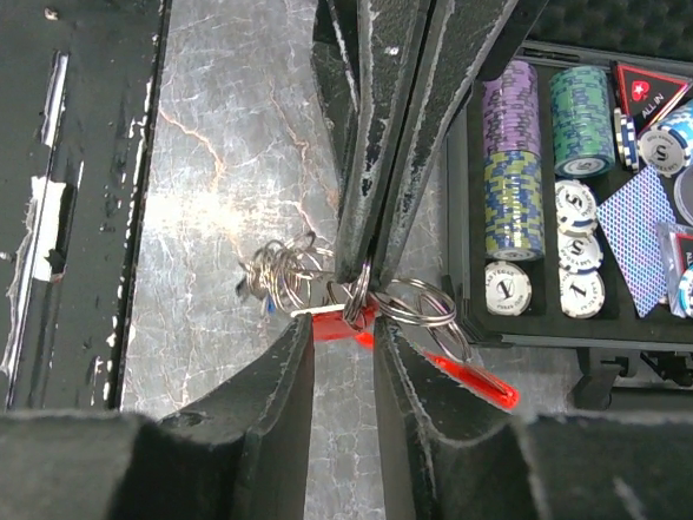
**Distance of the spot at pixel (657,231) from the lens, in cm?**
around 34.6 centimetres

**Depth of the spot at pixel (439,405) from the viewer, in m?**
around 0.082 metres

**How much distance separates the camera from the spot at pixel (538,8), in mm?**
around 143 millimetres

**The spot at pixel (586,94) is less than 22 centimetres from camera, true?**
nope

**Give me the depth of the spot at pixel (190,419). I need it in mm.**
around 74 millimetres

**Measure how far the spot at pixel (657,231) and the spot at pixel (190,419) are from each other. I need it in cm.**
around 36.2 centimetres

